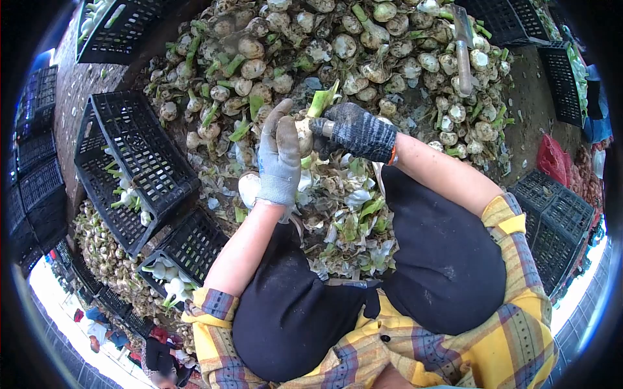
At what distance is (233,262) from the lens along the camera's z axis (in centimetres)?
23.9

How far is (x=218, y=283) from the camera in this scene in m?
0.22

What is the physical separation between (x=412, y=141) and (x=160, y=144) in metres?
0.65

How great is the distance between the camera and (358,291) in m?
0.38

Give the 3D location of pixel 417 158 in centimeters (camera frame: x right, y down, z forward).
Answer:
(13.4, -4.5, 23.0)

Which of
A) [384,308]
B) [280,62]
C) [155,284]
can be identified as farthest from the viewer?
[155,284]

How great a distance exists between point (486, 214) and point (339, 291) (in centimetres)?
26.7

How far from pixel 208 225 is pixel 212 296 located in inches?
17.15

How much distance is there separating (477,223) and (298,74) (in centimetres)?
47.2

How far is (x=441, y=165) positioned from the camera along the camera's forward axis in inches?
8.71

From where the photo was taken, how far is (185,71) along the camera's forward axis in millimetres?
368

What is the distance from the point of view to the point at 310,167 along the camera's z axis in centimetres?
44.3

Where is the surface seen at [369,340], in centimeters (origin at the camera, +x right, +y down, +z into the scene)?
(6.7, 17.6, 18.3)

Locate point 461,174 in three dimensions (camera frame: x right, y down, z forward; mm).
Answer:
(196, -24, 210)

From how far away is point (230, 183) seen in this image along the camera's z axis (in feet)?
1.79

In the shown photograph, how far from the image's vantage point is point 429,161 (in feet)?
0.74

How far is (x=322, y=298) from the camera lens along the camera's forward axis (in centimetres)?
24.6

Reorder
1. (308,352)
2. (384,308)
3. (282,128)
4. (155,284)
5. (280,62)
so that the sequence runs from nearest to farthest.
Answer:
(308,352), (282,128), (384,308), (280,62), (155,284)

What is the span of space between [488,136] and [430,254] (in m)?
0.45

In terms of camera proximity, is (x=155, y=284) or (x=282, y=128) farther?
(x=155, y=284)

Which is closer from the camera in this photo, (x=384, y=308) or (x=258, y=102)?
(x=384, y=308)

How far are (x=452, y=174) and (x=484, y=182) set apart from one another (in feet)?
0.18

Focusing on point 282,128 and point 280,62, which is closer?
point 282,128
